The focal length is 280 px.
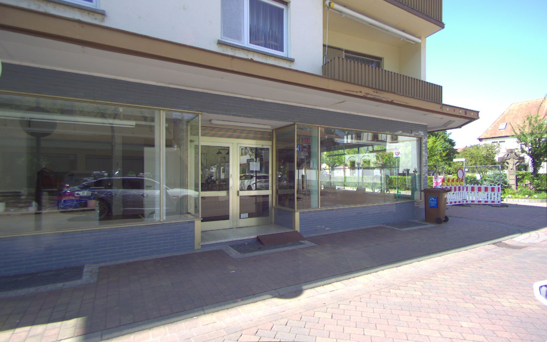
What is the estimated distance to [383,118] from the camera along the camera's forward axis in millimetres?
8626

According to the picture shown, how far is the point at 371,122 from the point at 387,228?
297 cm

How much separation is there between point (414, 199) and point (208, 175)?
6.97 meters

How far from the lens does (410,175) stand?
982cm

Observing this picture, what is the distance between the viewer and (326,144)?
484 inches

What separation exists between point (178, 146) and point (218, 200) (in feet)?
7.51

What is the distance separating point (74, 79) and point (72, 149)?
8.08 meters

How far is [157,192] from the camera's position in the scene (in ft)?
17.3

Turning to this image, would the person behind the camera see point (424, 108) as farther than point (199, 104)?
Yes

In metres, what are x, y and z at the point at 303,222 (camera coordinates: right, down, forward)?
(0.69, 1.18, 7.03)

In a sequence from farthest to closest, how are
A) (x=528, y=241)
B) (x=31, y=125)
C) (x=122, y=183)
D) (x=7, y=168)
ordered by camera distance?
1. (x=122, y=183)
2. (x=31, y=125)
3. (x=7, y=168)
4. (x=528, y=241)

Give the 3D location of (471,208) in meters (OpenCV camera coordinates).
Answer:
(8.48, 1.47, 12.14)

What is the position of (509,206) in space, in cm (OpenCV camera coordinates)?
(1085, 147, 1301)

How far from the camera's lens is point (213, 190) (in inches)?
341

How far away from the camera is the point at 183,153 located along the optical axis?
21.6 feet

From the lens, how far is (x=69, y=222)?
536cm

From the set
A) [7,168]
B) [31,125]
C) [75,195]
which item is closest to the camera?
[75,195]

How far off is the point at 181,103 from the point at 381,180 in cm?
730

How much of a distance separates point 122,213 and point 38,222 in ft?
22.2

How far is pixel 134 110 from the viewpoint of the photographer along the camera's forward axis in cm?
556

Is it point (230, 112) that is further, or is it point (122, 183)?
point (122, 183)

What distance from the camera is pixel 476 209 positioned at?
1199 centimetres

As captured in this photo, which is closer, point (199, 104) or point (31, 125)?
point (199, 104)
